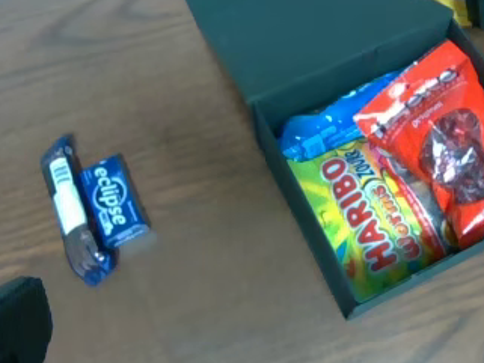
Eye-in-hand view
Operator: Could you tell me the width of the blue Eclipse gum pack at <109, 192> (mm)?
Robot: 41
